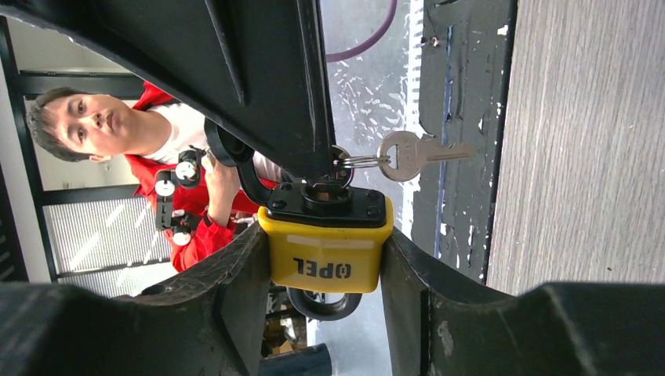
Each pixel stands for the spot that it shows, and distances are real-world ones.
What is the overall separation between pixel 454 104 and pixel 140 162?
1077 millimetres

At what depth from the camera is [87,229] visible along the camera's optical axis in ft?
8.91

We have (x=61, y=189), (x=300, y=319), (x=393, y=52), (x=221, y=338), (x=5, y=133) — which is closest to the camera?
(x=221, y=338)

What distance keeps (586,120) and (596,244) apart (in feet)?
0.24

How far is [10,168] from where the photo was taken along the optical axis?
2381mm

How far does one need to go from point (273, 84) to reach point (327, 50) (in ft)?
1.69

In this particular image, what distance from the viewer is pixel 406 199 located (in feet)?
1.27

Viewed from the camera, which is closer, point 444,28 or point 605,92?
point 605,92

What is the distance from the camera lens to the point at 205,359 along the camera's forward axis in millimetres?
67

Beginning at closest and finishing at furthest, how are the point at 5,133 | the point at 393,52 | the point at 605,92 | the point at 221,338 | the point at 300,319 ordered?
the point at 221,338, the point at 605,92, the point at 393,52, the point at 5,133, the point at 300,319

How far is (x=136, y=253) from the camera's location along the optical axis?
289.6cm

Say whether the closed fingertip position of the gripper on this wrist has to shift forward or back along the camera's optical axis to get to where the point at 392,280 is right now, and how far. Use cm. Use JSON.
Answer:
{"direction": "back", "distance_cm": 4.3}

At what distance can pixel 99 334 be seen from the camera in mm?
41

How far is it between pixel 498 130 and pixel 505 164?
0.089 ft

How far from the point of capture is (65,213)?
264.1 cm

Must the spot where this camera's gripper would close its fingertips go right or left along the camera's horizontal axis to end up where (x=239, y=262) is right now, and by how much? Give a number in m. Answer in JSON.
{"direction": "left", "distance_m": 0.024}

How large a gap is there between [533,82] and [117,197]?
3187mm

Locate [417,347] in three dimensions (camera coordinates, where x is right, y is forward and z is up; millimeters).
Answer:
(19, 76, -36)

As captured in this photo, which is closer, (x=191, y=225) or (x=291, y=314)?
(x=191, y=225)

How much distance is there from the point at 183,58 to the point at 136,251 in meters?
3.31

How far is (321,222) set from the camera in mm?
118

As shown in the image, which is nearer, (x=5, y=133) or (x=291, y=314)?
(x=5, y=133)

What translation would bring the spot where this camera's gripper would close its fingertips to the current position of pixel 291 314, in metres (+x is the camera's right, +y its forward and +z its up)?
(-0.398, 2.996, -1.150)

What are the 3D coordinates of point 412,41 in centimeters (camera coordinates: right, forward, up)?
(8.0, 34.9, 15.2)

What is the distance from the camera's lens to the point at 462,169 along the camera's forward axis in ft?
0.98

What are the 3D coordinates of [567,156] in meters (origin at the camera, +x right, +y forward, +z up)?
(0.146, 0.210, 0.021)

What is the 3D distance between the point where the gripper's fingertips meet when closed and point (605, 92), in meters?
0.17
